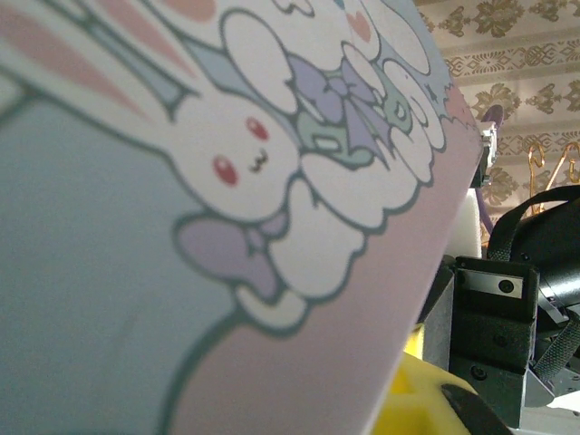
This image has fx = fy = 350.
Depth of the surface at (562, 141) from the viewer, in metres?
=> 0.580 m.
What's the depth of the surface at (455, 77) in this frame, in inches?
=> Depth: 23.8 in.
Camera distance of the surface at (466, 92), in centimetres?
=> Maybe 60.5 cm.
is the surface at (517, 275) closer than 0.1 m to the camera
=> nope
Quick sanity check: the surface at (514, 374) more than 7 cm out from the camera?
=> yep
